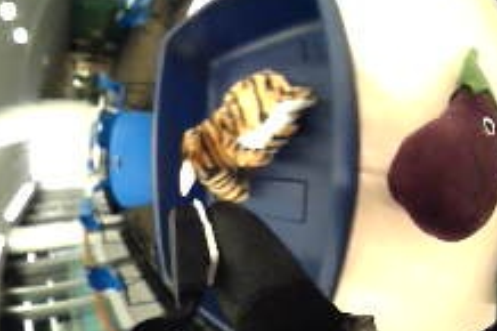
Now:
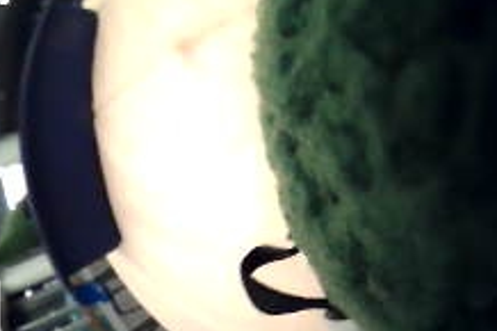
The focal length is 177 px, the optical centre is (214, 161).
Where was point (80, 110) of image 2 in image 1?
hidden
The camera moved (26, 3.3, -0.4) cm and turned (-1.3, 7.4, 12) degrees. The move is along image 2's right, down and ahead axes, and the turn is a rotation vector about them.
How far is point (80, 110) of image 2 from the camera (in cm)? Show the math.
Same point in image 1: hidden, so can't triangulate
Depth by eye ≈ 17.3 cm
